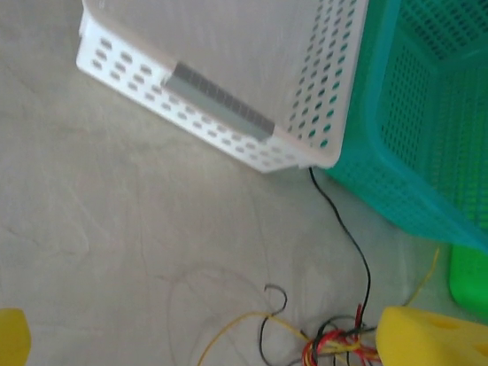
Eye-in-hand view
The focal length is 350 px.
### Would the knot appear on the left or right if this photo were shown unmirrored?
right

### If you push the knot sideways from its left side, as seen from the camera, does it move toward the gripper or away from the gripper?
away from the gripper

